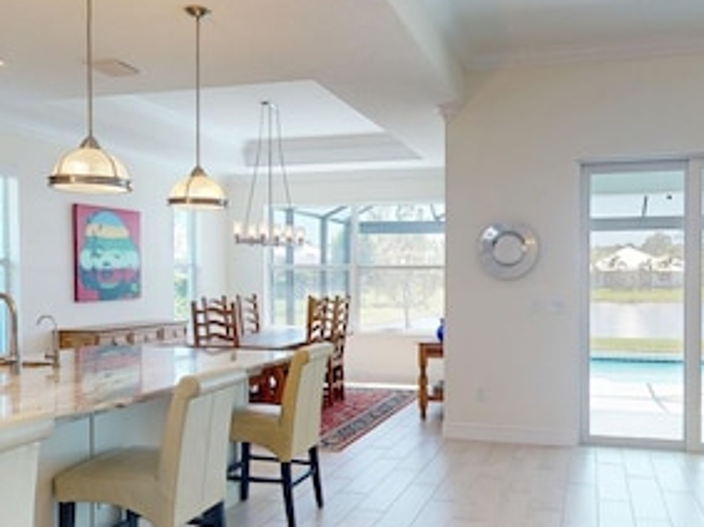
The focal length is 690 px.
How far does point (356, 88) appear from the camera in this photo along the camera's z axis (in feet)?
15.7

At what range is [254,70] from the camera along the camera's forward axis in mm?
4422

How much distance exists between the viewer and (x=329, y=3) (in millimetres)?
3264

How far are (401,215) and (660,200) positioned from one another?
4.06m

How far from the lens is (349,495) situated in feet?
13.3

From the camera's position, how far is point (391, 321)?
8.68 m

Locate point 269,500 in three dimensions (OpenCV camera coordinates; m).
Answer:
(-0.46, 1.39, 4.04)

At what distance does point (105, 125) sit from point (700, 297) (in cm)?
533

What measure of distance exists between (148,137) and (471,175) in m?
3.52

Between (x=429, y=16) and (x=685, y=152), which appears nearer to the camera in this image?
(x=429, y=16)

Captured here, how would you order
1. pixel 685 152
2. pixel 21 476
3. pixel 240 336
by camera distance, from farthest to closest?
pixel 240 336 > pixel 685 152 > pixel 21 476

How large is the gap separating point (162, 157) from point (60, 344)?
92.0 inches

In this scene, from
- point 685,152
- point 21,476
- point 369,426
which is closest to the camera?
point 21,476

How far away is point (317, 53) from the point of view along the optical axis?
4.00m

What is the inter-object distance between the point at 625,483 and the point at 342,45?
3.12m

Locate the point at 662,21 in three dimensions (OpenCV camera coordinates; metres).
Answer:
(2.03, -1.57, 4.37)

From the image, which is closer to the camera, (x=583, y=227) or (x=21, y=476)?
(x=21, y=476)

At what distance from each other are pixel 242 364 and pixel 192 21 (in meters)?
1.74

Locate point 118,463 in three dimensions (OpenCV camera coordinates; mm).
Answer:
(-896, 785, 2752)

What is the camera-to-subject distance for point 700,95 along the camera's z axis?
185 inches

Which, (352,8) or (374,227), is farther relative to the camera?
(374,227)

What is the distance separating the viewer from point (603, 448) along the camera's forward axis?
4946mm

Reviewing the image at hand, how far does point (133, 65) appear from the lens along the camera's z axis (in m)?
4.45
